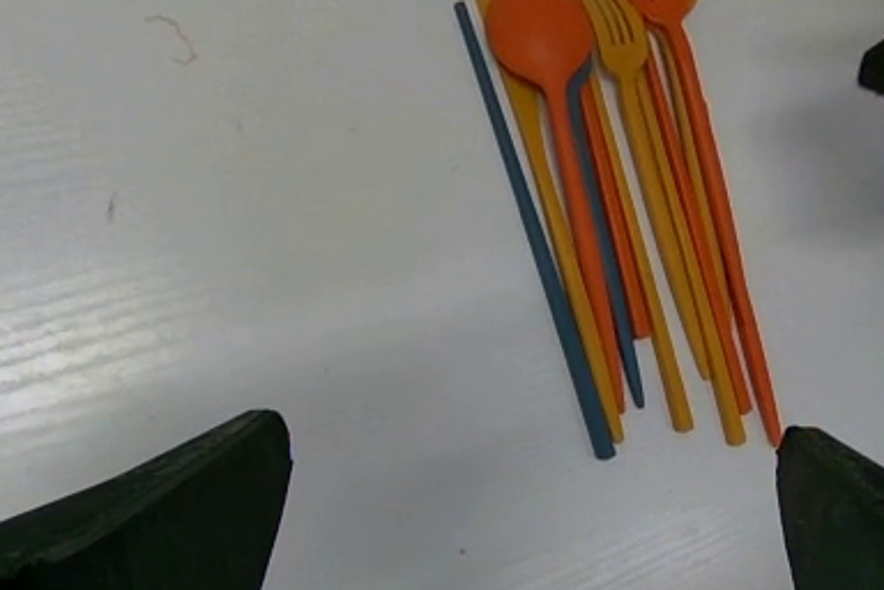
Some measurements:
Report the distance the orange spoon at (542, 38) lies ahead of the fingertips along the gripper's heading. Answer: ~22.6cm
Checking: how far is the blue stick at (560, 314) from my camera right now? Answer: ~35.6cm
